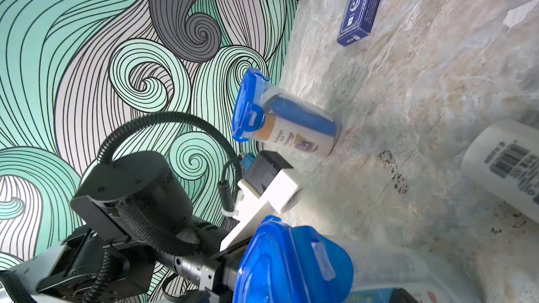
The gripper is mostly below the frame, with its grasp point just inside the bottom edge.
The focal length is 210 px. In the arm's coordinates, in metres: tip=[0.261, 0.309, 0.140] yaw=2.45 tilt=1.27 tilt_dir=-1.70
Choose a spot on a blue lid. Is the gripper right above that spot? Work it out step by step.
Blue lid: at (296, 270)
Spot straight below the gripper: (457, 301)
Error right in the image ≈ 0.020 m (measured parallel to the ground, though from here the point appears left of the landing spot)
Error up in the image ≈ 0.010 m
Image right, in the arm's axes = (cos(yaw), sin(yaw)) = (cos(2.45), sin(2.45)) = (-0.770, 0.638)
Image up, in the arm's axes = (-sin(yaw), cos(yaw)) = (-0.638, -0.770)
Move = error right · image right + error up · image up = 0.020 · (-0.770, 0.638) + 0.010 · (-0.638, -0.770) = (-0.022, 0.005) m
Goal = tip + move = (0.261, 0.309) + (-0.022, 0.005) = (0.239, 0.314) m
Distance to move = √((-0.022)² + 0.005²) = 0.023 m
Lined up (within 0.02 m)? 0.023 ≥ 0.02, so no
